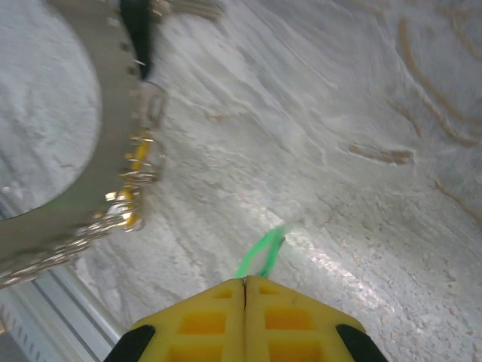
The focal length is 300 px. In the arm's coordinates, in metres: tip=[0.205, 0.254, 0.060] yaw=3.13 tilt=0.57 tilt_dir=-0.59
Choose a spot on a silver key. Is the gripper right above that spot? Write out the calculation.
Silver key: at (208, 10)
Going straight down, the gripper lands at: (297, 240)
Gap right in the image ≈ -0.045 m
Gap up in the image ≈ 0.111 m
Image right, in the arm's axes = (cos(yaw), sin(yaw)) = (cos(3.13), sin(3.13)) = (-1.000, 0.012)
Image up, in the arm's axes = (-sin(yaw), cos(yaw)) = (-0.012, -1.000)
Move = gap right × image right + gap up × image up = -0.045 × (-1.000, 0.012) + 0.111 × (-0.012, -1.000) = (0.044, -0.112) m
New position = tip + move = (0.205, 0.254) + (0.044, -0.112) = (0.249, 0.142) m
Length of the move = √(0.044² + (-0.112)²) = 0.120 m
Lined up (within 0.02 m)? 0.120 ≥ 0.02, so no
